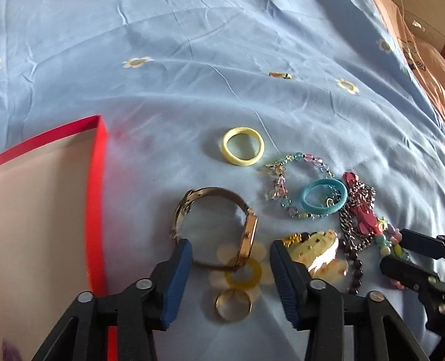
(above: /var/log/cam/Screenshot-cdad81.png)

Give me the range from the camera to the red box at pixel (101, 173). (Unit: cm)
15.5 centimetres
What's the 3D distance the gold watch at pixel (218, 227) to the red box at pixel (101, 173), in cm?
10.9 centimetres
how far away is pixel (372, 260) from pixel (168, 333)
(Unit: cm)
16.0 centimetres
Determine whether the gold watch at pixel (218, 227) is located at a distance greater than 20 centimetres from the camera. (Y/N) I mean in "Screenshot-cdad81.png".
N
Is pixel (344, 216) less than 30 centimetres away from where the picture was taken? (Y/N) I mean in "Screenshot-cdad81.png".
Y
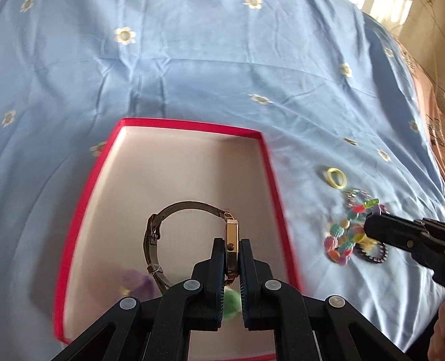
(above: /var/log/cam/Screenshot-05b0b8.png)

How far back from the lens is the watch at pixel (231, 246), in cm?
10.9 centimetres
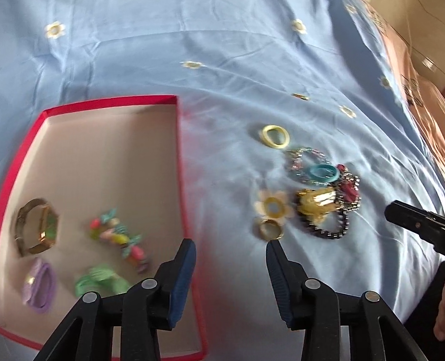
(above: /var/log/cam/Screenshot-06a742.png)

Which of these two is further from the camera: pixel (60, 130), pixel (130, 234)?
Pixel (60, 130)
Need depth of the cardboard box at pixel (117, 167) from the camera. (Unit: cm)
20.5 centimetres
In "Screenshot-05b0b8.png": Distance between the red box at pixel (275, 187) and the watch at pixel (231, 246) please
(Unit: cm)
14.0 centimetres
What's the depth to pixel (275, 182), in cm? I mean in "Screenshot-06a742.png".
22.7 centimetres
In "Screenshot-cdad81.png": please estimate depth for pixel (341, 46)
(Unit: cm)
36.1 centimetres
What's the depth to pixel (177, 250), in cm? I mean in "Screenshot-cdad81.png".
10.2 centimetres
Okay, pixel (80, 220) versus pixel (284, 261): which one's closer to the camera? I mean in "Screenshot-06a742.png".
Pixel (284, 261)
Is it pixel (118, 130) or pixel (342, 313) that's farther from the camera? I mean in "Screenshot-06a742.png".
Pixel (118, 130)
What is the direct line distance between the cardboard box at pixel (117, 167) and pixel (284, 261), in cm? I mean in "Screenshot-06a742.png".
19.2 centimetres
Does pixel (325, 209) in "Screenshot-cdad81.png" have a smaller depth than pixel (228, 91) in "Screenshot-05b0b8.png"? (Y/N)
Y
